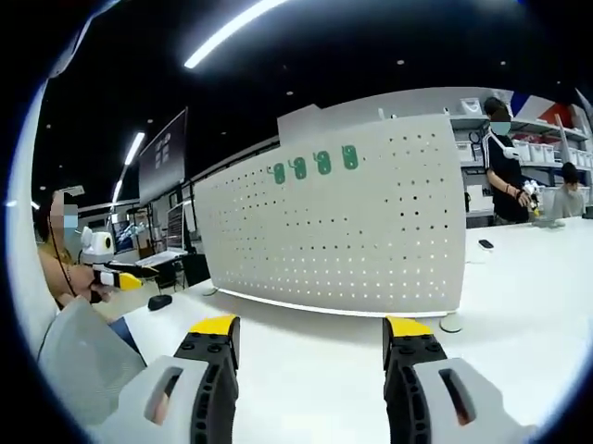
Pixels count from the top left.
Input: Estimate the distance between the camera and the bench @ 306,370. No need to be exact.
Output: approximately 24 cm
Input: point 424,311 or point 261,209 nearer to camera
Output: point 424,311
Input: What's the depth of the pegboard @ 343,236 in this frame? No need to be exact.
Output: approximately 36 cm
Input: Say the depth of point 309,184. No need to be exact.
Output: approximately 38 cm
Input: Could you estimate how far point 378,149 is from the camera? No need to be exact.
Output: approximately 30 cm
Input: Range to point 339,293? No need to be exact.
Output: approximately 39 cm
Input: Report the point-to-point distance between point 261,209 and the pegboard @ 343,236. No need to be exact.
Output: approximately 20 cm
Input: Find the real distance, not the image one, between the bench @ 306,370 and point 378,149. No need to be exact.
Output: approximately 38 cm
